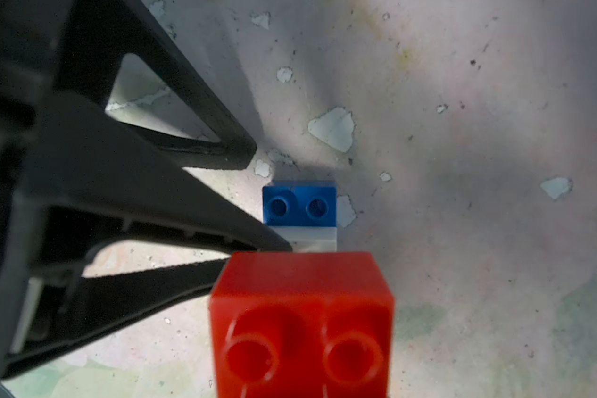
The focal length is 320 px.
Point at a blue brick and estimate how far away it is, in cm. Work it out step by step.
Position in the image: (298, 204)
Edges: (262, 204), (335, 204)
Span in pixels = 335 - 262 = 73 px
Actual span ≈ 3.1 cm
Depth = focal length * actual span / span in pixels = 320 * 3.1 / 73 = 13.6 cm
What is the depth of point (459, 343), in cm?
16.1
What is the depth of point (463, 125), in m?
0.141
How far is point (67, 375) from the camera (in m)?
0.193
